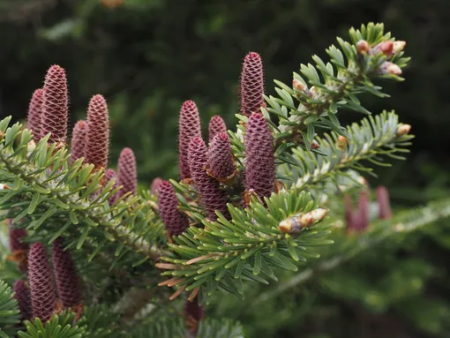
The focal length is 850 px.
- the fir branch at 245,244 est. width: 1.8 inches
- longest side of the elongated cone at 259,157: 1.8 inches
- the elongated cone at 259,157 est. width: 0.6 inches
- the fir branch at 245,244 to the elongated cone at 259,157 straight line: 1.9 inches
